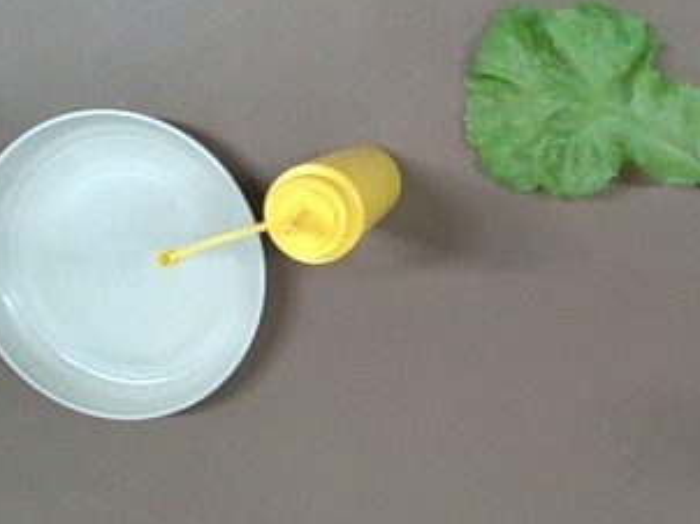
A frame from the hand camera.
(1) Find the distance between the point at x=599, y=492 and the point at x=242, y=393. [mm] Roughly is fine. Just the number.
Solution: 241
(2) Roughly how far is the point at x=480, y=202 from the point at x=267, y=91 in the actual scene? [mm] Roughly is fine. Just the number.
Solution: 149
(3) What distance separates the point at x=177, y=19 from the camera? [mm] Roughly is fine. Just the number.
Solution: 566
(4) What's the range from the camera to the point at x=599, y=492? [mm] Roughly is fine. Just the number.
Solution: 565
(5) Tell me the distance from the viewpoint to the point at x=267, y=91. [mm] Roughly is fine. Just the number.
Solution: 562
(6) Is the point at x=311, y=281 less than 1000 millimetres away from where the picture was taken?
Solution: Yep
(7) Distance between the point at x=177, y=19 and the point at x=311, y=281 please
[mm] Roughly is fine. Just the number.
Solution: 183
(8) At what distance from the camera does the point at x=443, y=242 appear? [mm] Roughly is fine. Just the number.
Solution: 557
